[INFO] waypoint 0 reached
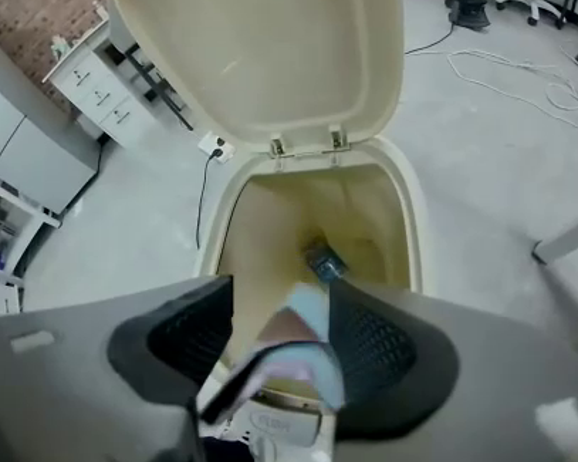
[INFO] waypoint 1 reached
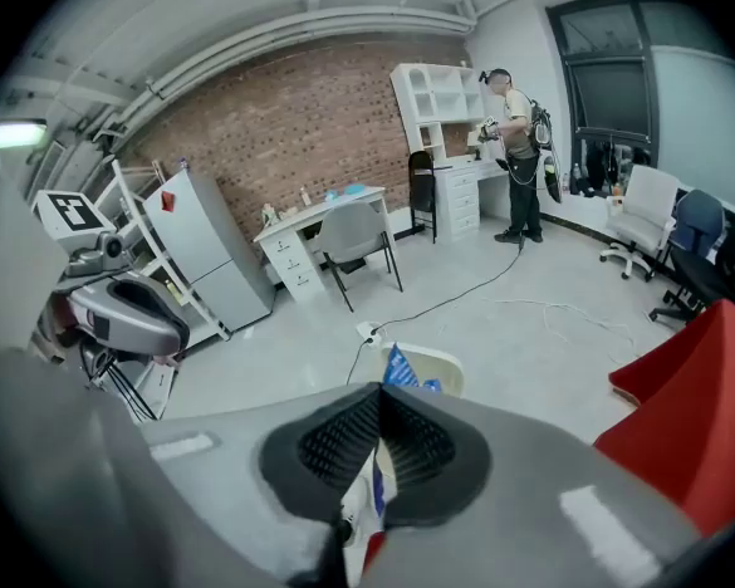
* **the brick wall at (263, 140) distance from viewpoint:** 145.2cm
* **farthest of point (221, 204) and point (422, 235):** point (422, 235)
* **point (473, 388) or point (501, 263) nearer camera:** point (473, 388)
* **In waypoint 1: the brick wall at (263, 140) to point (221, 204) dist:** 75.8cm
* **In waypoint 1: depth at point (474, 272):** 140.3cm
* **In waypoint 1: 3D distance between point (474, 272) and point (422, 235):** 99.1cm
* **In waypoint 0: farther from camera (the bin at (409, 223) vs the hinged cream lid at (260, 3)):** the bin
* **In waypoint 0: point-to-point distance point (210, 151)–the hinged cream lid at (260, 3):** 84.0cm
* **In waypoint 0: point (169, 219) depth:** 82.3cm
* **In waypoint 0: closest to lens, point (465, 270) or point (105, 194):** point (465, 270)
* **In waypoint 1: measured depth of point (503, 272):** 128.6cm
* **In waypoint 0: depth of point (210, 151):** 83.5cm
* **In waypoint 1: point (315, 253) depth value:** 214.4cm
